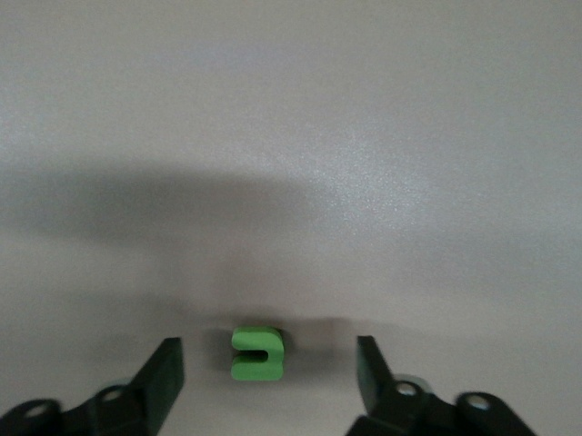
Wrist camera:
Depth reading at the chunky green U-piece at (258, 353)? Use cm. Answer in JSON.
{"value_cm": 16.8}
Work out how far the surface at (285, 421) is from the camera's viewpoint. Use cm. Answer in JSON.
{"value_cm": 17.2}
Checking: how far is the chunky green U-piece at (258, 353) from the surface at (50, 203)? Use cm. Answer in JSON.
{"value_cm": 11.7}
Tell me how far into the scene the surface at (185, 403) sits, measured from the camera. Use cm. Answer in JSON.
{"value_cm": 16.7}
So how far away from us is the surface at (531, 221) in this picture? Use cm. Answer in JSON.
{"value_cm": 17.6}
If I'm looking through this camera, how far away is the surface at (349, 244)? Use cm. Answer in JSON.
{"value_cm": 16.9}
